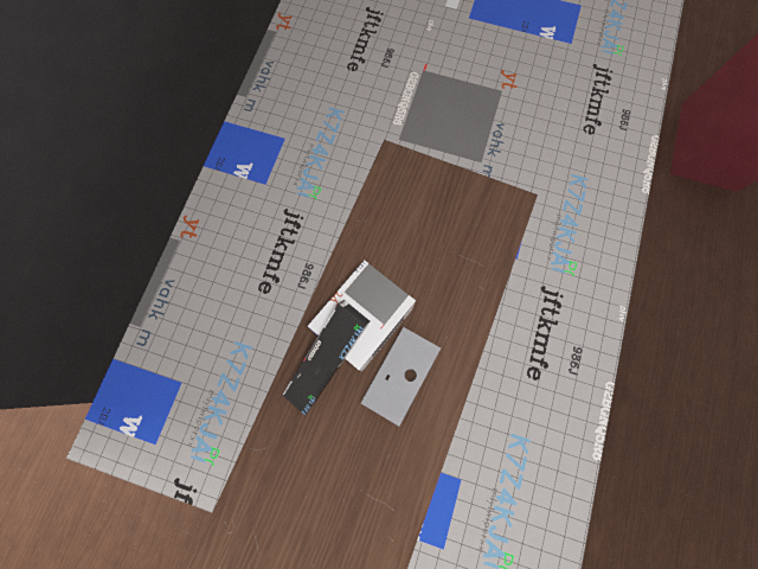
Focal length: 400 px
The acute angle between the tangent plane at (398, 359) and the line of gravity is 90°.
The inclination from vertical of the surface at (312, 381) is 50°.
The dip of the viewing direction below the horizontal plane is 76°.
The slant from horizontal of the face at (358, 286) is 0°.
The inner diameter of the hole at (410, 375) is 0.016 metres.
